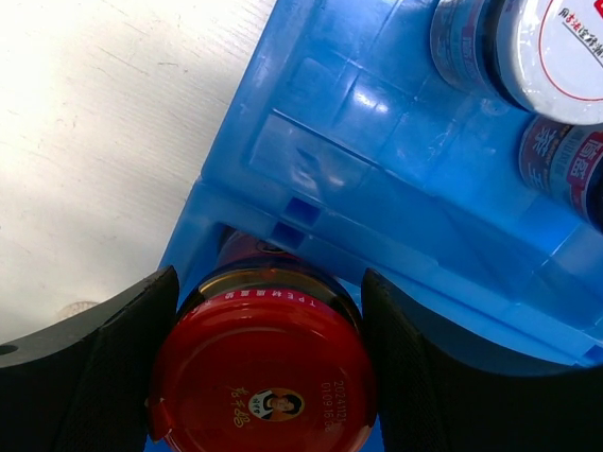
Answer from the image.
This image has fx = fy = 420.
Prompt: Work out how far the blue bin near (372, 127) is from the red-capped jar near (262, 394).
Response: About 17.2 centimetres.

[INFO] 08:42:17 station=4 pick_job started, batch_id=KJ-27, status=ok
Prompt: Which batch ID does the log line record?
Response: KJ-27

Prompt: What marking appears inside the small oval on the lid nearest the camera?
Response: A face with dark hair

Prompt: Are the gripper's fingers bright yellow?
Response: No, they're black.

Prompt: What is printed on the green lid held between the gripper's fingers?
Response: The lid is red; it shows a small portrait and text.

